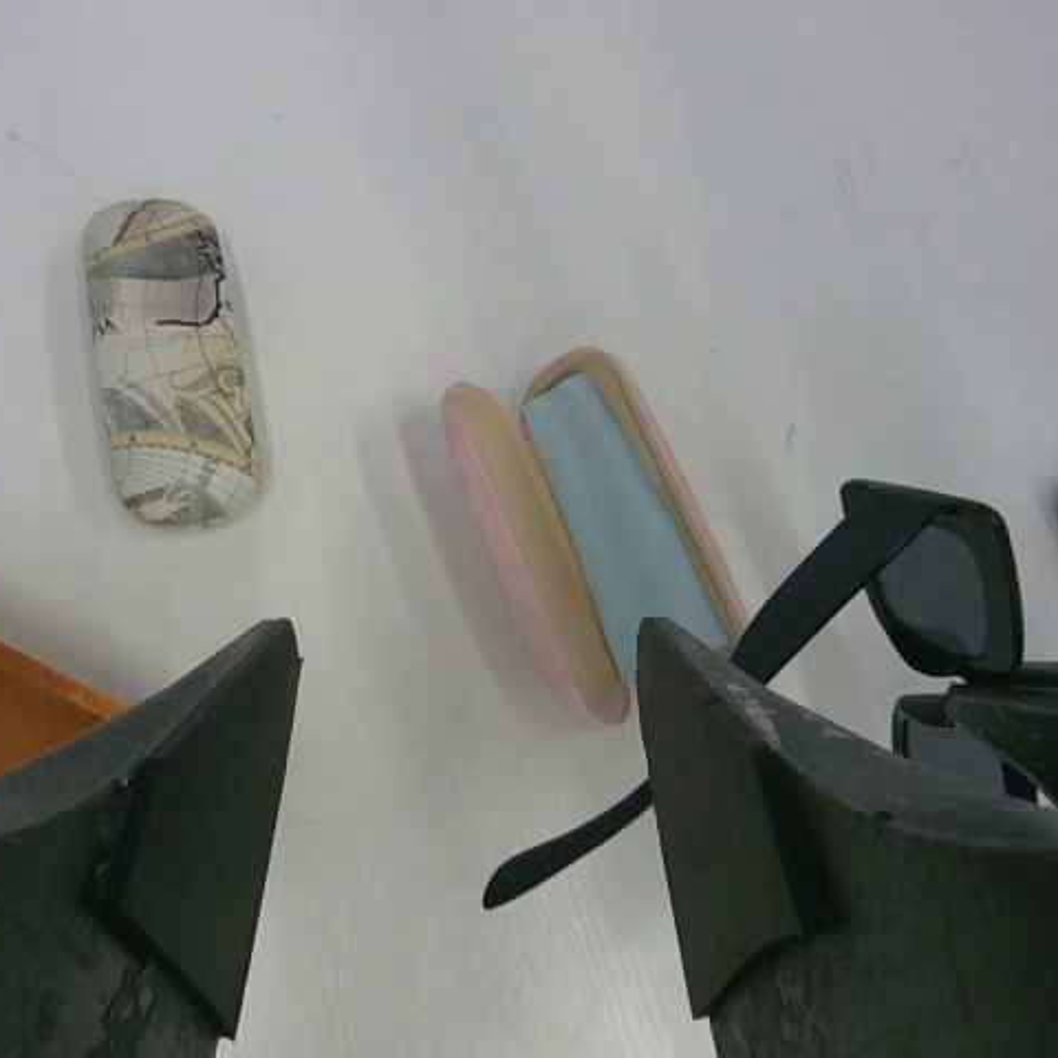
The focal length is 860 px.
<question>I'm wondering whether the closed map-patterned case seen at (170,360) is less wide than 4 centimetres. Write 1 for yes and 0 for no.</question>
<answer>0</answer>
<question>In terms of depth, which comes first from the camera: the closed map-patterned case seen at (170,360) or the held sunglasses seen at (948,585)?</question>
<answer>I'd say the held sunglasses.</answer>
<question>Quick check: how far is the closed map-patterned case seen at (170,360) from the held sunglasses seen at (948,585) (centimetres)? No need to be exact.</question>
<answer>About 30 centimetres apart.</answer>
